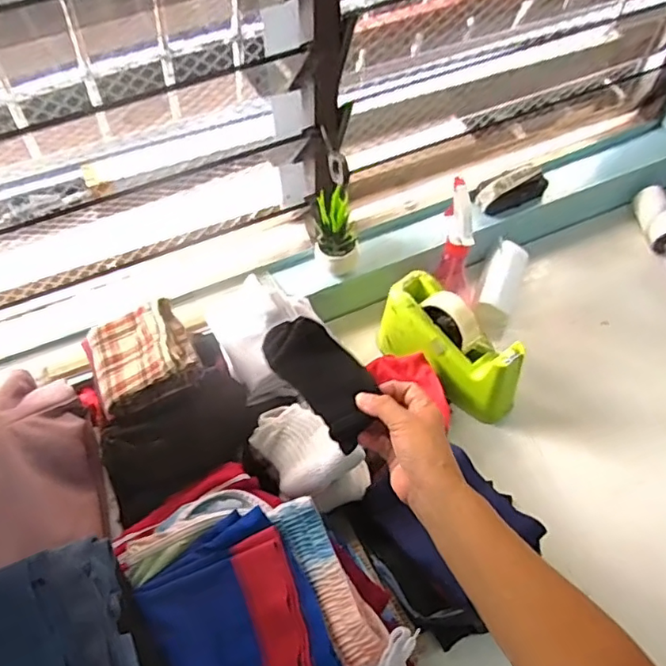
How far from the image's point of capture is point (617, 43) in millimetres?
1098

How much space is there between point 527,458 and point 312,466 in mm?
310

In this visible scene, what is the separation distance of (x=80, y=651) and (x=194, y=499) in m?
0.22

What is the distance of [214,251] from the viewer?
85.3cm

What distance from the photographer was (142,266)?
826 mm

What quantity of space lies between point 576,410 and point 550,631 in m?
0.47

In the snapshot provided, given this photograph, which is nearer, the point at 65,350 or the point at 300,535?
the point at 300,535

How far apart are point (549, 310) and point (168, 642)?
2.323 feet

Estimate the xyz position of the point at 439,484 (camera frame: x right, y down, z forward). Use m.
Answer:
(0.081, 0.121, 0.424)

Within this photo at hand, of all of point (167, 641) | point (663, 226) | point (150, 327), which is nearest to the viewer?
point (167, 641)

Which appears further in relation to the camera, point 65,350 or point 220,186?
point 220,186

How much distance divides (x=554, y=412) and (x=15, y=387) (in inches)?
27.18

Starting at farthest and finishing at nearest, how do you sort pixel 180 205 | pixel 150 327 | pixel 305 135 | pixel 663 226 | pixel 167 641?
pixel 663 226
pixel 180 205
pixel 305 135
pixel 150 327
pixel 167 641

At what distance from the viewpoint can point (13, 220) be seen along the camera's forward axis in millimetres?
698

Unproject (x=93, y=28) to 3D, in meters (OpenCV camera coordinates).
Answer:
(-0.320, -0.381, 0.819)

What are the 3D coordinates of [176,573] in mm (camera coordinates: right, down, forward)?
(-150, 230, 484)

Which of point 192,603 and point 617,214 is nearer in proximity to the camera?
point 192,603

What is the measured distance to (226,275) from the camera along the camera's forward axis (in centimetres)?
84.7

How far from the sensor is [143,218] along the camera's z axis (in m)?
0.82

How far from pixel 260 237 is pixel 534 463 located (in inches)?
19.66

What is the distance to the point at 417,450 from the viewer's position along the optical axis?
439 mm

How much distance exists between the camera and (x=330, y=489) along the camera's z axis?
1.972 ft

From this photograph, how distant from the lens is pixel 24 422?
57.7 cm
